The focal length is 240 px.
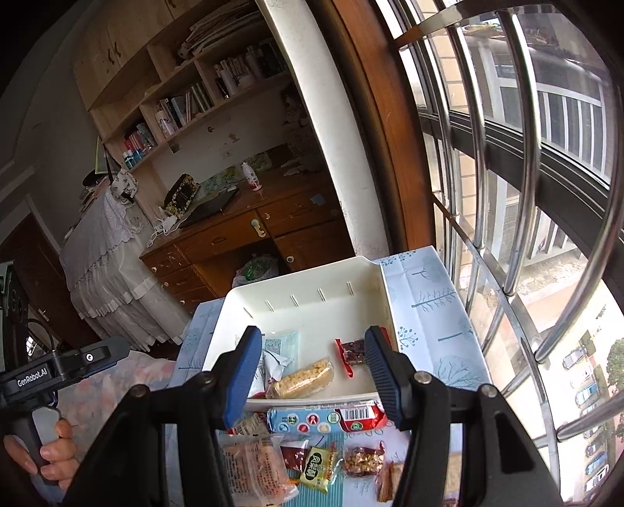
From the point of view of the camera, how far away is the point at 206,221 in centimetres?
101.5

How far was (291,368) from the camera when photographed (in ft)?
1.270

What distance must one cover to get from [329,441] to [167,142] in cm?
145.1

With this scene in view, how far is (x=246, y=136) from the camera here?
1.208 meters

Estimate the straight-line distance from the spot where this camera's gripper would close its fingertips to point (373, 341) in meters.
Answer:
0.035

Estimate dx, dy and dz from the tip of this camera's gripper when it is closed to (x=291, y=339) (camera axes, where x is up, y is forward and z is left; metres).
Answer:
(-0.096, 0.306, 0.041)

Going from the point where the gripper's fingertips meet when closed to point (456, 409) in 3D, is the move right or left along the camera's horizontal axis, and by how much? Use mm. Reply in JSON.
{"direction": "right", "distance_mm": 48}

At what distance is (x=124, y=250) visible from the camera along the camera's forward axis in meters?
1.147

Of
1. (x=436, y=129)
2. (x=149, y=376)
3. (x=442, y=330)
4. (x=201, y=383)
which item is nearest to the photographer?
(x=201, y=383)

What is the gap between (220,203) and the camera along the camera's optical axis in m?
1.056

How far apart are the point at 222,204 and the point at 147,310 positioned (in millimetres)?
931

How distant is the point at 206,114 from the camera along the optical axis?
86.6 centimetres

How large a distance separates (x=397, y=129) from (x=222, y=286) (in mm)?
1255

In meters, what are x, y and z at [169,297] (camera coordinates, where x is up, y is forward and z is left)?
(-0.198, 1.420, 0.978)

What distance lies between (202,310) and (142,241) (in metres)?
1.049

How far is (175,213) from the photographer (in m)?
1.276

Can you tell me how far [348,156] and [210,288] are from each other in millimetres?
1062

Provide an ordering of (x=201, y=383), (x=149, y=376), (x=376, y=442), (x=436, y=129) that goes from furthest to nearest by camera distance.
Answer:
1. (x=149, y=376)
2. (x=436, y=129)
3. (x=376, y=442)
4. (x=201, y=383)

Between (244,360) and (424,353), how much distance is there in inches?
12.98

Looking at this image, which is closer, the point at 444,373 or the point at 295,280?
the point at 444,373

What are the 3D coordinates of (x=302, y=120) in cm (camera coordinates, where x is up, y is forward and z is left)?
(76.4, 105.6, 5.4)

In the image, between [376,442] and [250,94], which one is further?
[250,94]

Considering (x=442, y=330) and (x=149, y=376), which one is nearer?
(x=442, y=330)

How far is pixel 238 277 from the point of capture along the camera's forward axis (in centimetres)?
147.0

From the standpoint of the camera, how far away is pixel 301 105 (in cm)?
99.6

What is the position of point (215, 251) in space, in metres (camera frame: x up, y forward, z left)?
(0.085, 1.093, 0.474)

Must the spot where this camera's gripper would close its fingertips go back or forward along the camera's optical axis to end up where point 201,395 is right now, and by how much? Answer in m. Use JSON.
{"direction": "back", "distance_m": 0.064}
